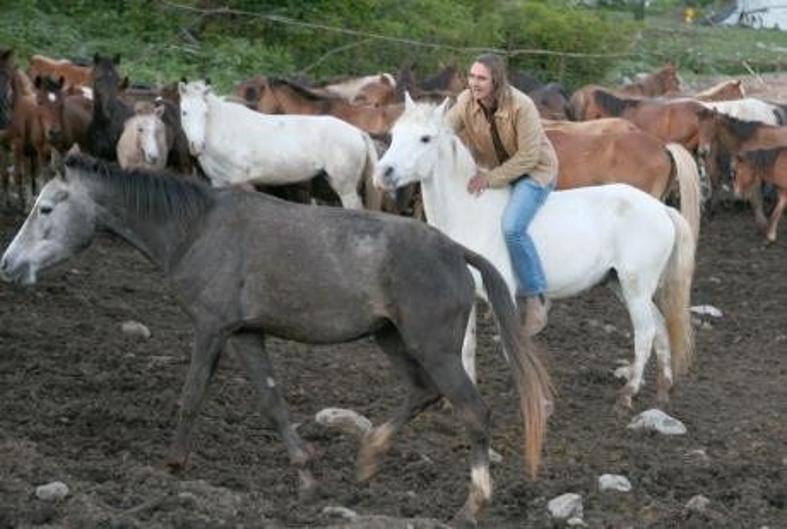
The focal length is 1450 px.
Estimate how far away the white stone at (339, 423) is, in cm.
803.1
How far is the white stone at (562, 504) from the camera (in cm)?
672.3
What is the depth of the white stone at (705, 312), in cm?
1267.6
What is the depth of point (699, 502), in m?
6.879
